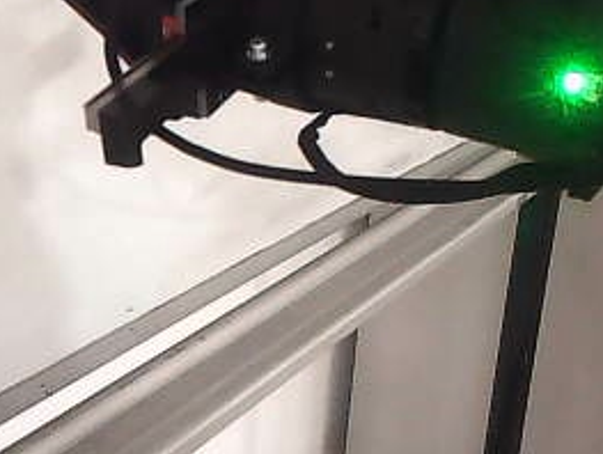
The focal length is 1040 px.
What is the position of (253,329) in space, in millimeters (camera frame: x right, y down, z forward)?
(-32, 67, 684)

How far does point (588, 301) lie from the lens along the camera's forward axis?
1278mm

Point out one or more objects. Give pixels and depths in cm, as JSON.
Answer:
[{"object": "tray", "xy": [108, 450], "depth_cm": 55.4}]

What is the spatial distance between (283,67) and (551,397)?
1.114 meters

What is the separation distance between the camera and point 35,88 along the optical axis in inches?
18.91

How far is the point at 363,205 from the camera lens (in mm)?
837

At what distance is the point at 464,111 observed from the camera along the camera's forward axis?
285mm

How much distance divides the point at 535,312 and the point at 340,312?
2.079 ft

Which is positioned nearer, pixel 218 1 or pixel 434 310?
pixel 218 1

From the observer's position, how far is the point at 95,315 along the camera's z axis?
1.894 ft

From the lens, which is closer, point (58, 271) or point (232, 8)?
point (232, 8)

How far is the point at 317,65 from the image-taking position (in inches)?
11.79

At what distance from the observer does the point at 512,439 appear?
1359 millimetres

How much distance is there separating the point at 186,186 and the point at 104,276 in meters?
0.077

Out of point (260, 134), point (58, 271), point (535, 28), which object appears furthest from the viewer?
point (260, 134)

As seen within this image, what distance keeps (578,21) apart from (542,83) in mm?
19

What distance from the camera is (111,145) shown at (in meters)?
0.275

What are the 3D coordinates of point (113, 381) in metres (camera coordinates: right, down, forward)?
(-0.108, 0.089, 0.602)
